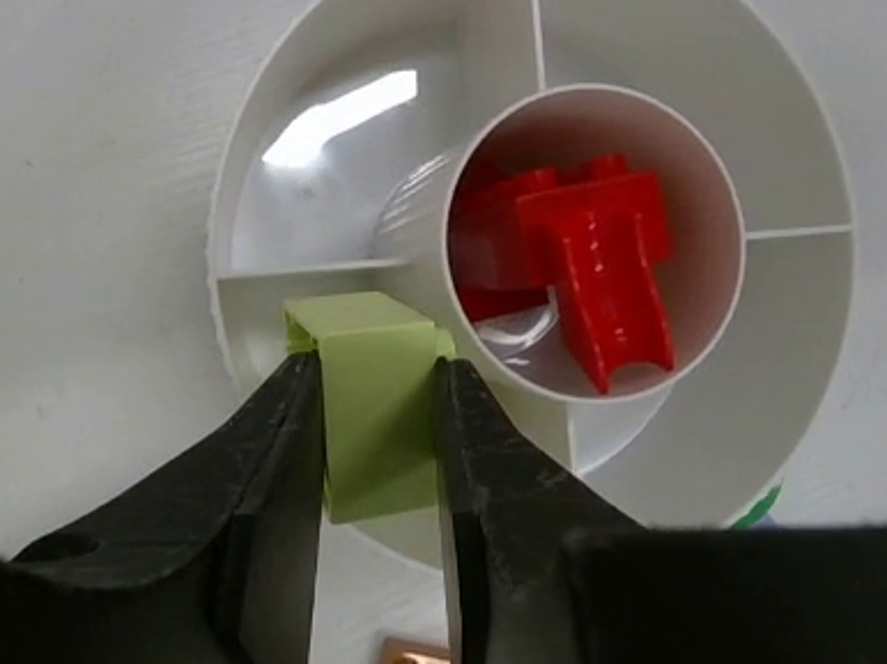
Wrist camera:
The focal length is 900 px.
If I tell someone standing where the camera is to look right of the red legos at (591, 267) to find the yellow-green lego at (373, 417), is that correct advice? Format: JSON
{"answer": "no"}

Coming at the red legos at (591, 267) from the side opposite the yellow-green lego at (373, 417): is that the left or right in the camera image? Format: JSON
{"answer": "right"}

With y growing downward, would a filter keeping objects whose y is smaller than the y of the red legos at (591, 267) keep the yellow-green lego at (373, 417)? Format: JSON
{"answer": "no"}

